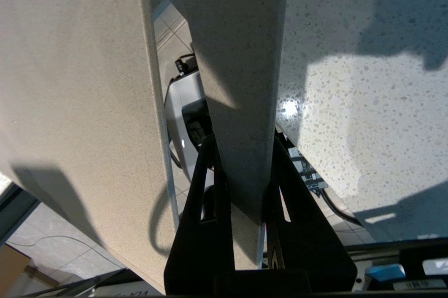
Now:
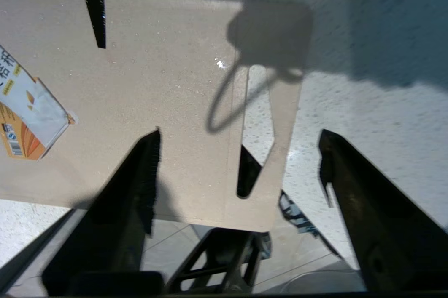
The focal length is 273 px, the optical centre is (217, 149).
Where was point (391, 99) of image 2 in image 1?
out of view
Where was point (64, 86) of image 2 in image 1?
out of view
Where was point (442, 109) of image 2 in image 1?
out of view
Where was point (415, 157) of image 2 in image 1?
[441, 64]
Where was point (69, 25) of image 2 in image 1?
out of view
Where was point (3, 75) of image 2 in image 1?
out of view
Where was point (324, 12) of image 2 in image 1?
out of view
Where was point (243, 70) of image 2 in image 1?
out of view
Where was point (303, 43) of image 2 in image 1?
out of view
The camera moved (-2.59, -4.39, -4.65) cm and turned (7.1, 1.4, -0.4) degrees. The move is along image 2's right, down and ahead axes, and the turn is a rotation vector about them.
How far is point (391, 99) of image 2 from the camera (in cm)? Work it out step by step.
In image 1: out of view, so can't triangulate
Estimated depth ≈ 23.8 cm
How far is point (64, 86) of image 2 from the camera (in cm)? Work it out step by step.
In image 1: out of view, so can't triangulate
Estimated depth ≈ 27.7 cm
